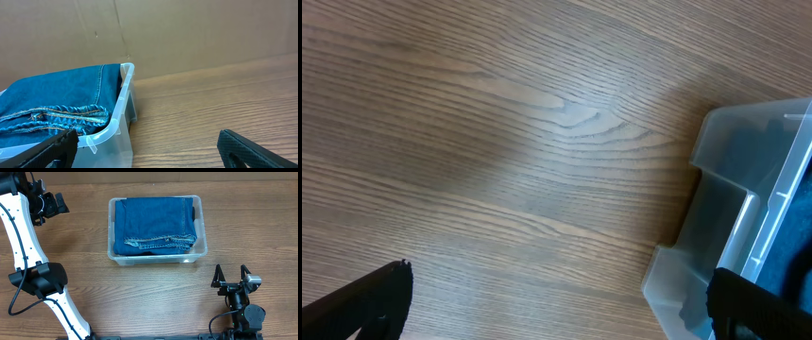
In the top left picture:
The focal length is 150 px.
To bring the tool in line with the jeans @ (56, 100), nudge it left.
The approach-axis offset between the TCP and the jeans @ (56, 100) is 8.1 in.
